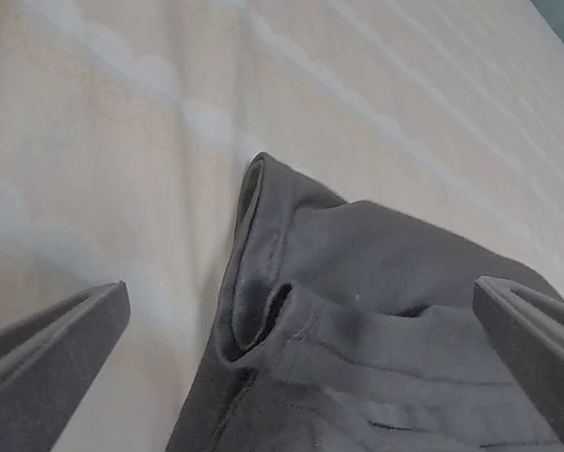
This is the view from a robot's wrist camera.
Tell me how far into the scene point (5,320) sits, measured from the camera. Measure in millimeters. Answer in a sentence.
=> Point (5,320) sits 104 millimetres from the camera.
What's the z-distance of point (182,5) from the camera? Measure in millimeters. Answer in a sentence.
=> The depth of point (182,5) is 165 millimetres.
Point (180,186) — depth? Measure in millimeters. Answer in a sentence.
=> From the lens, point (180,186) is about 147 millimetres away.
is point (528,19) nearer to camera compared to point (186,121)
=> No
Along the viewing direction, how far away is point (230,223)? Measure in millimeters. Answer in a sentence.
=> The scene depth at point (230,223) is 156 millimetres.
